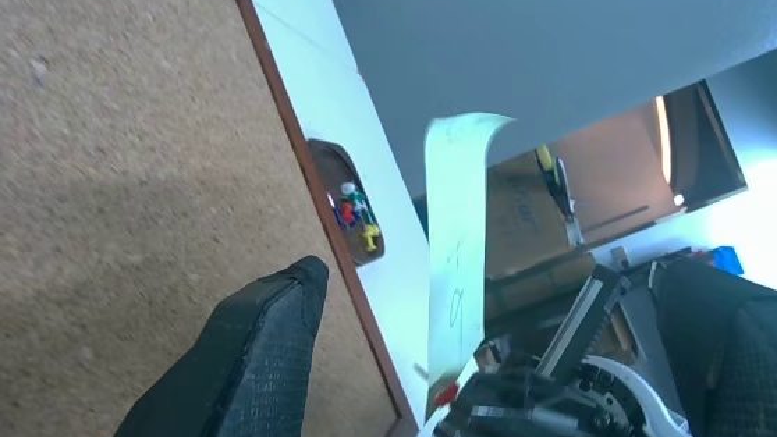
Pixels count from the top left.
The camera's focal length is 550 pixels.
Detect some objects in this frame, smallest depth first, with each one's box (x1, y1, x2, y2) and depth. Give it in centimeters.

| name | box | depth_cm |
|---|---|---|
| dark oval tray | [308, 139, 386, 266] | 38.2 |
| colorful push pin | [362, 224, 380, 253] | 39.1 |

